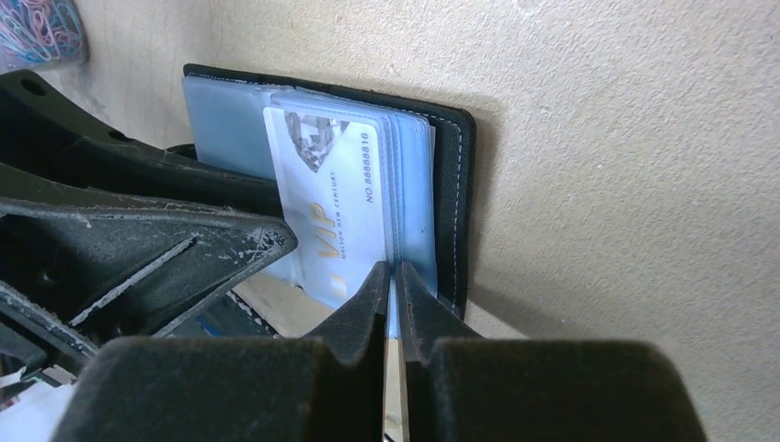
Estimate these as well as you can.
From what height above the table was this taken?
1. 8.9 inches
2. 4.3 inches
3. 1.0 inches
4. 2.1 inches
2.
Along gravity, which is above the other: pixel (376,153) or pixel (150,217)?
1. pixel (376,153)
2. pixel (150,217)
2.
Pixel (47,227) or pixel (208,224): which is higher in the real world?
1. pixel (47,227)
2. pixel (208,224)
1.
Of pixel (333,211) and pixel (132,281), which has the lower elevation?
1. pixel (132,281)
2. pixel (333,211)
2.
